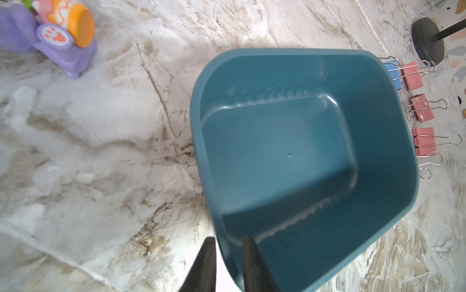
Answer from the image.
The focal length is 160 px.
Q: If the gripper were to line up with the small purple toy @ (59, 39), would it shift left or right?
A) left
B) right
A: A
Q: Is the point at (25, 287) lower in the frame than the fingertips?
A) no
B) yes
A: B
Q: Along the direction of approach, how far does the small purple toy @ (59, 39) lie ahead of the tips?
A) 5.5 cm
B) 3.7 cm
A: A
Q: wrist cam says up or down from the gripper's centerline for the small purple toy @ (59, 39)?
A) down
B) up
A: B
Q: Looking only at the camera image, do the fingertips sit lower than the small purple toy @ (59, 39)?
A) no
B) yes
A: B
